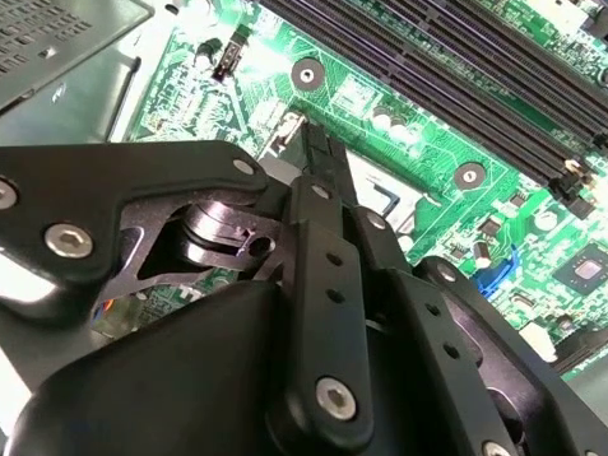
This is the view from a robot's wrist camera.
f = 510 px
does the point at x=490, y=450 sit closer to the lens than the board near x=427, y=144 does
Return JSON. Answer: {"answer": true}
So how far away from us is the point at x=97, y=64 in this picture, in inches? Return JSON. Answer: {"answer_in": 6.0}
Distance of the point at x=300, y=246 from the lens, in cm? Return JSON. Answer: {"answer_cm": 10.0}
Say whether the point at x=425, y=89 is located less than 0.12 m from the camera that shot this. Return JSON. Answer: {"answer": false}
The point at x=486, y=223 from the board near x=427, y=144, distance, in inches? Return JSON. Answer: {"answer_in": 1.7}
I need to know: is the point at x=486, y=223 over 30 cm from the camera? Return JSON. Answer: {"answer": false}
